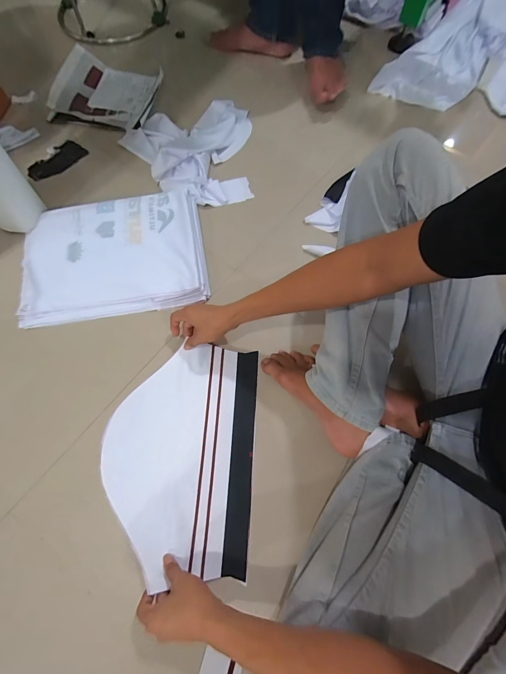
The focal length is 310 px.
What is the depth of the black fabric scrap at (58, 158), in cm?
78.8
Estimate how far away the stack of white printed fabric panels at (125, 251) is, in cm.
66.4
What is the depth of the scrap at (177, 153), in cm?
76.3
